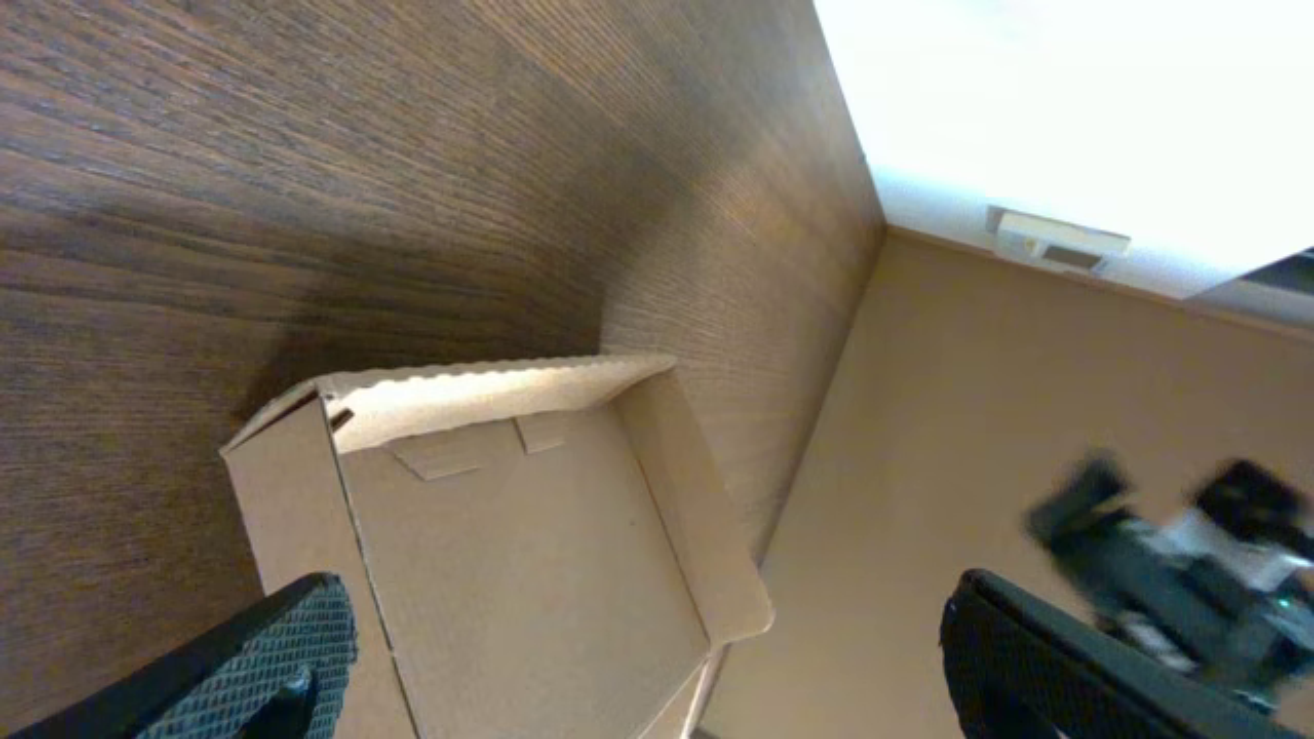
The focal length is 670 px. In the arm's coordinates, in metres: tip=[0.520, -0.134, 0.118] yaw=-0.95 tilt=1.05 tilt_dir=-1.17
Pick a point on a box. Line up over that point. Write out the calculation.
Box: at (499, 489)
Where the gripper would land: (158, 339)
Gap right in the image ~ 0.064 m
Gap up in the image ~ -0.094 m
Image right, in the arm's axes = (cos(yaw), sin(yaw)) = (cos(-0.95), sin(-0.95)) = (0.582, -0.813)
Image up, in the arm's axes = (-sin(yaw), cos(yaw)) = (0.813, 0.582)
Move = gap right * image right + gap up * image up = 0.064 * (0.582, -0.813) + (-0.094) * (0.813, 0.582) = (-0.039, -0.107) m
Target = tip + move = (0.520, -0.134) + (-0.039, -0.107) = (0.481, -0.241) m
Length of the move = sqrt((-0.039)**2 + (-0.107)**2) = 0.114 m
Lined up already (within 0.02 m)? 0.114 >= 0.02, so no
